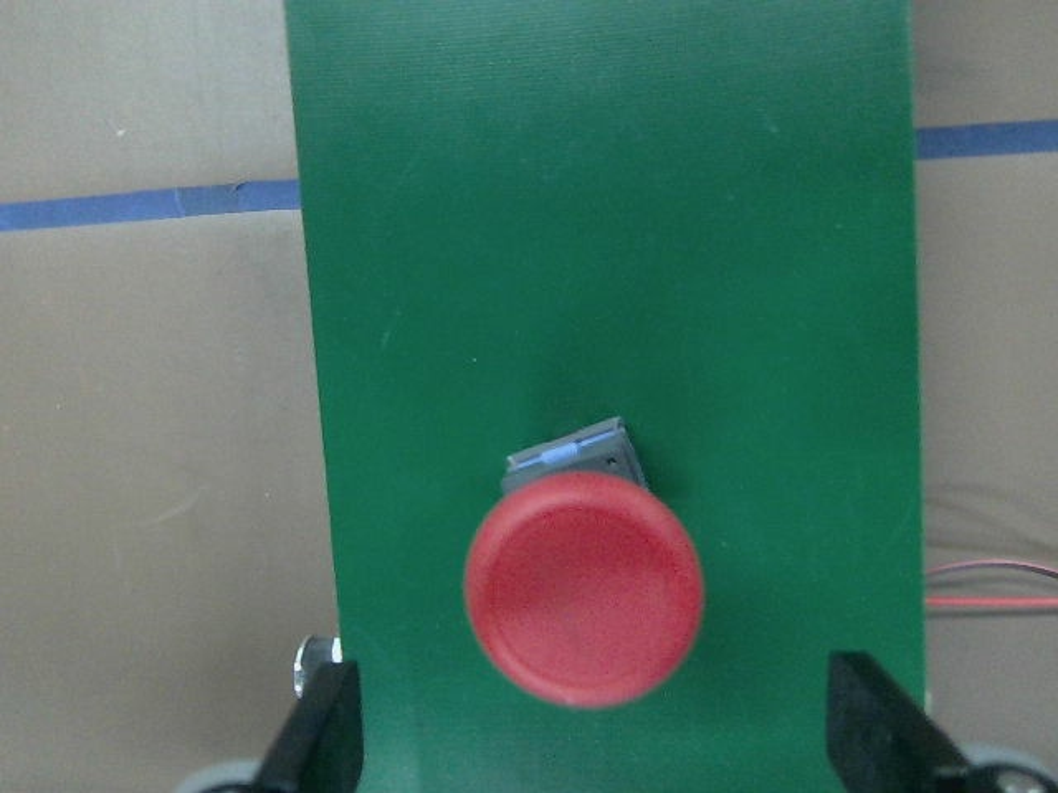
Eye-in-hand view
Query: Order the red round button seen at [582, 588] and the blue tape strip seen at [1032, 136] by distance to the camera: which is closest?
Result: The red round button
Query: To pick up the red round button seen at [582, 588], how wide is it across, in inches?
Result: Approximately 1.8in
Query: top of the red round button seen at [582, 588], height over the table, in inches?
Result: Approximately 4.6in
